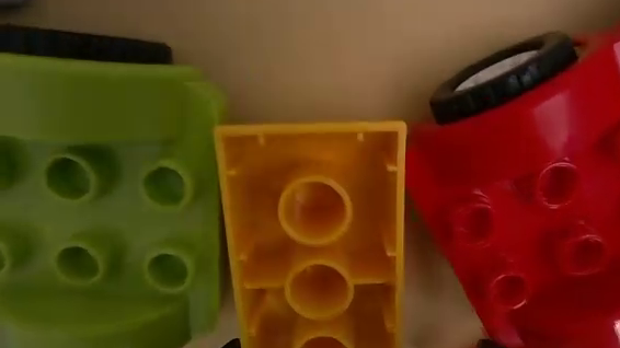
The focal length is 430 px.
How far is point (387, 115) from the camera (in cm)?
9.5
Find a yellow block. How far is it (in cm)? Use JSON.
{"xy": [320, 325], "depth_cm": 8.9}
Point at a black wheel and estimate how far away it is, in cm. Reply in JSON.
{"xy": [504, 79], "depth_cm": 7.3}
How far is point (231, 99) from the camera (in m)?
0.092
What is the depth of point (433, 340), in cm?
11.6
